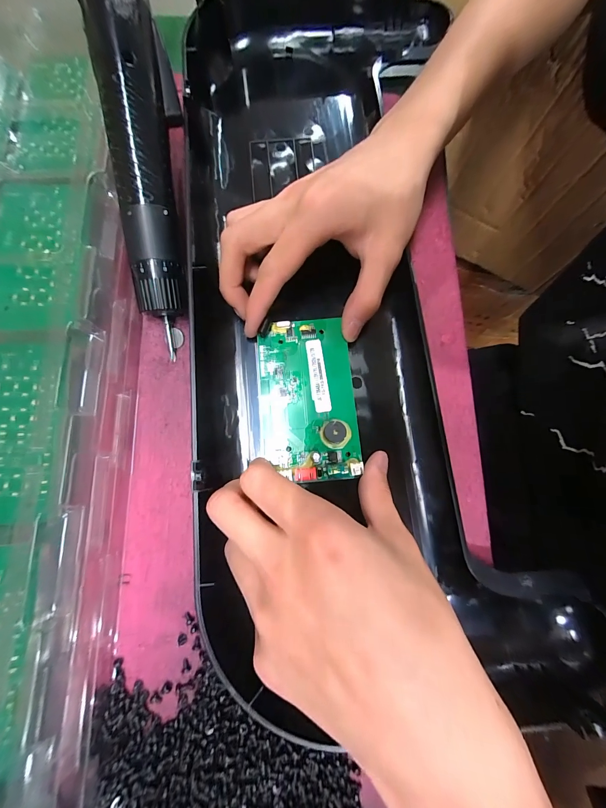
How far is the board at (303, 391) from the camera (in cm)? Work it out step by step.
Edges: (296, 321), (313, 482)
Actual size: about 10.4 cm
Size in the image = sqrt((313 - 296)^2 + (482 - 321)^2) = 162 px
Focal length: about 320 px
Depth = focal length * actual size / size in the image = 320 * 10.4 / 162 = 20.5 cm
